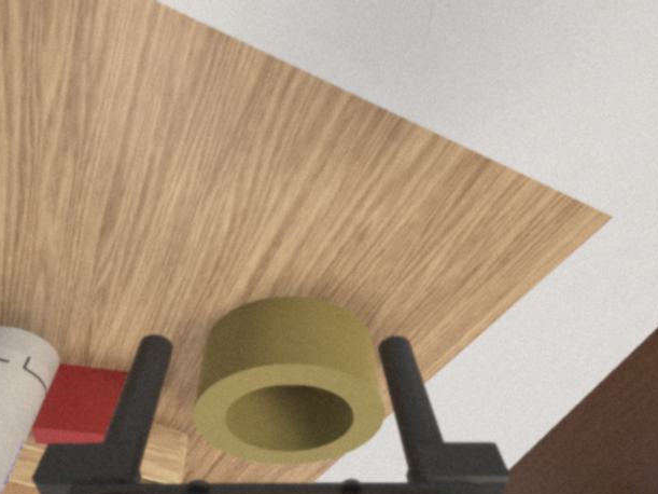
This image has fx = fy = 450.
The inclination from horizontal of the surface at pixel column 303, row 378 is 0°.
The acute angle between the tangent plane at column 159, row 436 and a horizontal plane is 90°.
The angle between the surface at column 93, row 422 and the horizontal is 90°.
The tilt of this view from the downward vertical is 40°.
